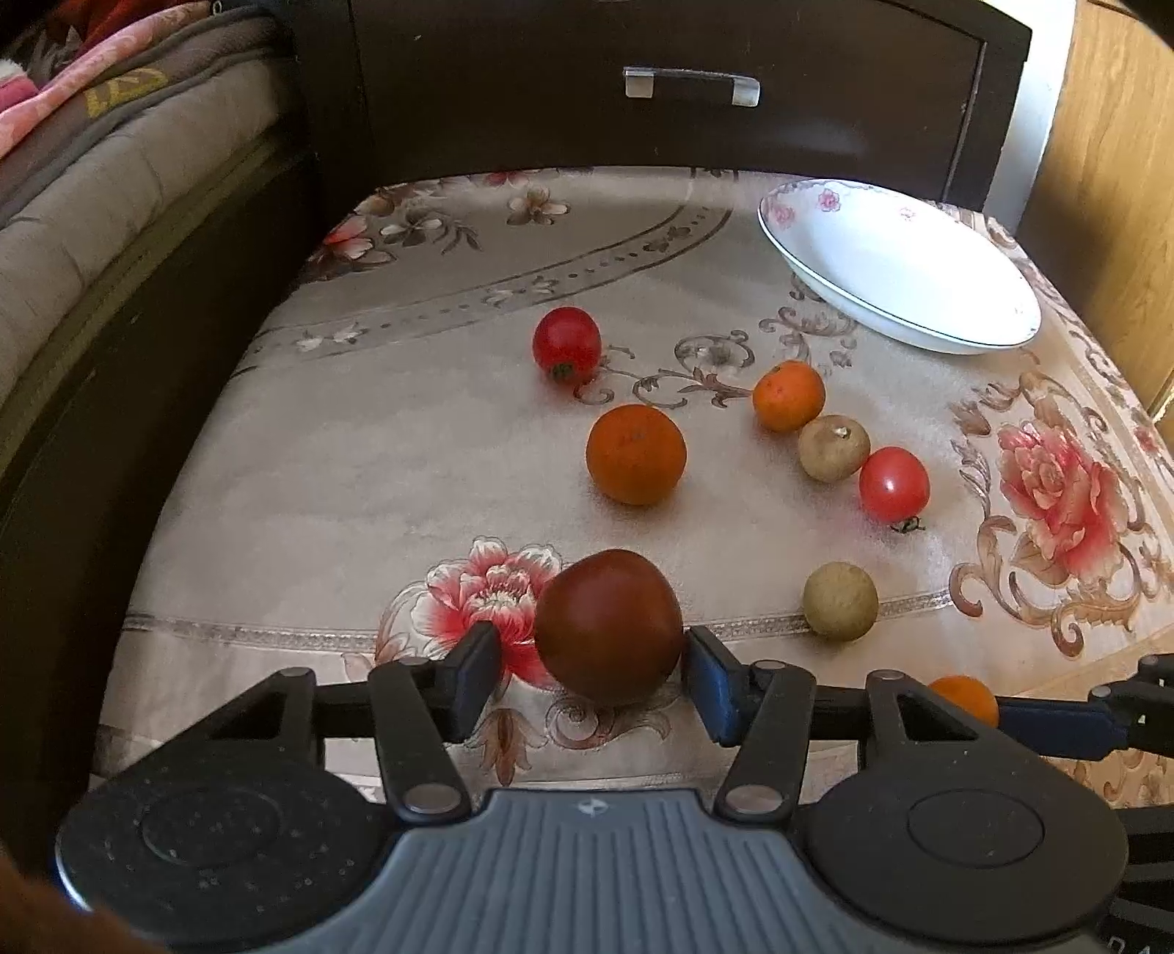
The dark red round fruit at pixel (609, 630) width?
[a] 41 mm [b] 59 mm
[a] 41 mm
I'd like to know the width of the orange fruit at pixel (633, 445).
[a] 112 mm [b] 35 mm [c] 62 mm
[b] 35 mm
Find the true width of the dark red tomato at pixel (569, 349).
29 mm
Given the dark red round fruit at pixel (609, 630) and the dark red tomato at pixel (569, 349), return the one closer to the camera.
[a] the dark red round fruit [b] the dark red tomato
[a] the dark red round fruit
